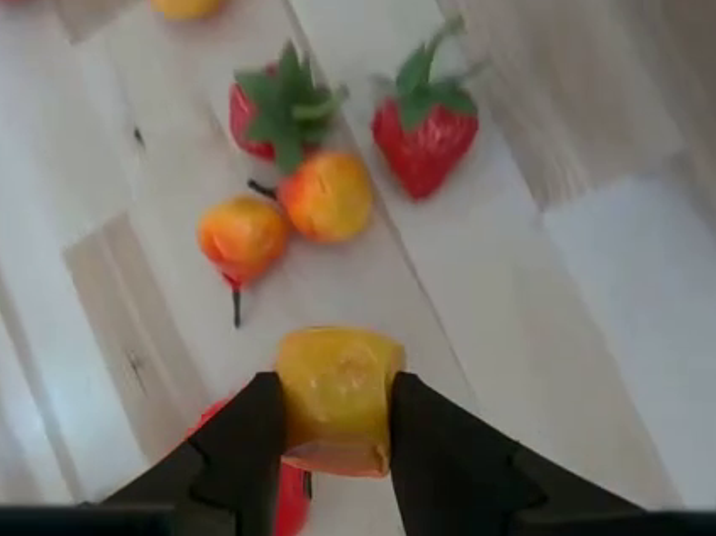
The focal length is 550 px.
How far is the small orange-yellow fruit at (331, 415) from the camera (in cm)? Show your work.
Physical span ≈ 2.9 cm
Endpoints: (324, 473), (344, 327)
Span in pixels = √((344 - 324)² + (473 - 327)²) = 147 px
Distance from the camera = focal length × physical span / span in pixels = 550 × 2.9 / 147 = 10.9 cm
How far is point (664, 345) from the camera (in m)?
0.170
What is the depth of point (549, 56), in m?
0.176
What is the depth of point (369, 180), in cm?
19.6
